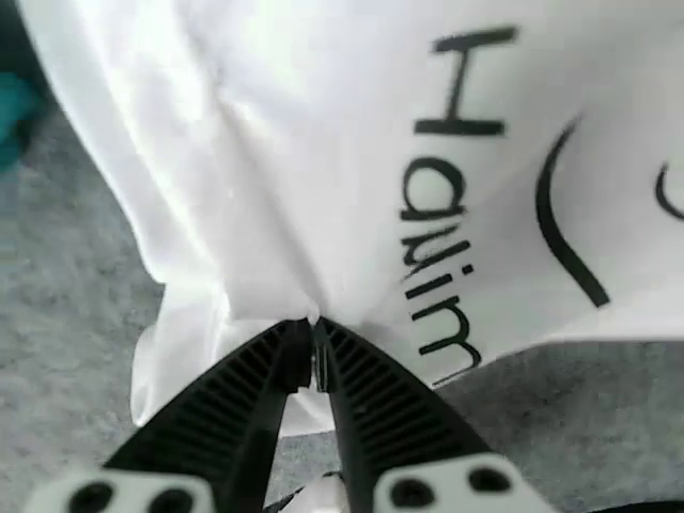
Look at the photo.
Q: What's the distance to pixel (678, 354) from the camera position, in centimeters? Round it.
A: 17 centimeters.
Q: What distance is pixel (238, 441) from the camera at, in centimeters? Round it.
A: 9 centimeters.
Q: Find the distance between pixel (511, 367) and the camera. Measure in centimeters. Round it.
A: 17 centimeters.
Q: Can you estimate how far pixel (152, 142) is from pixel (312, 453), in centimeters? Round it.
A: 13 centimeters.
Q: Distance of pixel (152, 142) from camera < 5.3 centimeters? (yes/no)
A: No.
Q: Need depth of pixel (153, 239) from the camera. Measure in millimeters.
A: 126 millimeters.
